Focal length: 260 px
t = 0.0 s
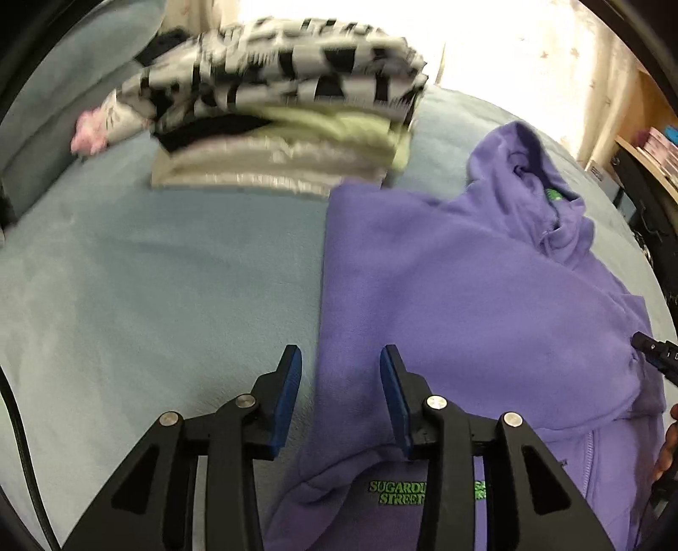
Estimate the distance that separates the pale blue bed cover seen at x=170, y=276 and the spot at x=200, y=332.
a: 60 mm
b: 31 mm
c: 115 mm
a

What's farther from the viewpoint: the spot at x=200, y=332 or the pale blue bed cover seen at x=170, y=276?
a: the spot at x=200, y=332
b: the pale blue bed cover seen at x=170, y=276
b

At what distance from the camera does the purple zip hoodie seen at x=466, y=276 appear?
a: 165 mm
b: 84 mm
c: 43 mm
a

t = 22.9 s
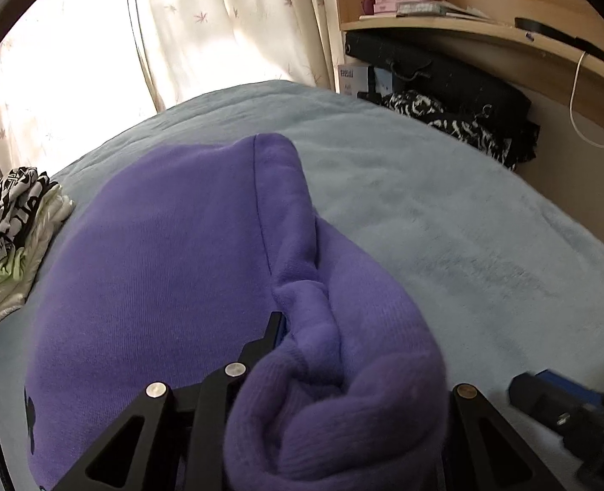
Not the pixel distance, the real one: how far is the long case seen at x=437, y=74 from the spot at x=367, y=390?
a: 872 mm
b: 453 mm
a

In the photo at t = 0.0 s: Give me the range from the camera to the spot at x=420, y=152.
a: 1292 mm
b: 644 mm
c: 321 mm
c

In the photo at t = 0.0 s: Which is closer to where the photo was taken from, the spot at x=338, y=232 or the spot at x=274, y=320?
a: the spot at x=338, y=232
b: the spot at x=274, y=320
b

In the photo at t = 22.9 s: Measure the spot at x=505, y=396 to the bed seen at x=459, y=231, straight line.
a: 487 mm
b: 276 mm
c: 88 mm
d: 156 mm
d

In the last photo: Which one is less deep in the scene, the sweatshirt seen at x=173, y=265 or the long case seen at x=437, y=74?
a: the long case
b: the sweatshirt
b

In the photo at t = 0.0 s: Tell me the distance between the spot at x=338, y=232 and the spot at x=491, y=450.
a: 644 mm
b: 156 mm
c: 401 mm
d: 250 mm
b

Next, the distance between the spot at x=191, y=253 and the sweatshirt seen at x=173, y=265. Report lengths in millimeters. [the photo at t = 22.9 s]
12 mm

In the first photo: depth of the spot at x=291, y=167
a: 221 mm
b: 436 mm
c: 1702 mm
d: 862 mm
a

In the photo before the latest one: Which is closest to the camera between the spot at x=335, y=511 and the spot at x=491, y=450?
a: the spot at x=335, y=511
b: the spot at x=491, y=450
b

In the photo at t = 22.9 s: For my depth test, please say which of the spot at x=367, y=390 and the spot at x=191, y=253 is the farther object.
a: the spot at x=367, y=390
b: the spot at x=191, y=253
b

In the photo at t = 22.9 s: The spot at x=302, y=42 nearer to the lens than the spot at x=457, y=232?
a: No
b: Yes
a

